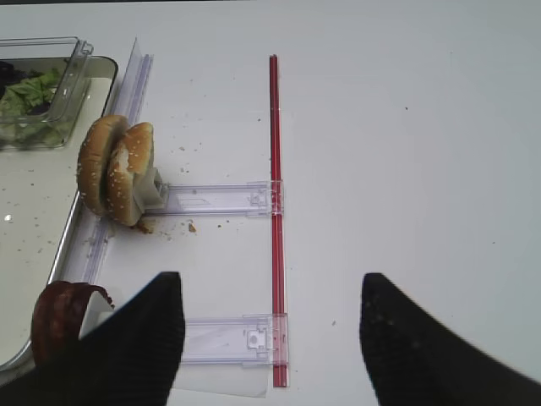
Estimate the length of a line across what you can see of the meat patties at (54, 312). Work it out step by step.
True size: about 3.7 cm
Endpoints: (38, 298), (78, 333)
Apparent size = sqrt((78 - 38)^2 + (333 - 298)^2) = 53 px
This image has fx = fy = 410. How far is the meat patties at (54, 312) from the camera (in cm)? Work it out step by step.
Depth = focal length * true size / apparent size = 410 * 3.7 / 53 = 28.6 cm
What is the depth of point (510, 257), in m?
0.37
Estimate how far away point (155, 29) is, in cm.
57.7
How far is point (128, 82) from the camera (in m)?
0.51
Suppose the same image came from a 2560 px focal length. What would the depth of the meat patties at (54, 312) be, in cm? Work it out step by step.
Depth = focal length * true size / apparent size = 2560 * 3.7 / 53 = 178.7 cm
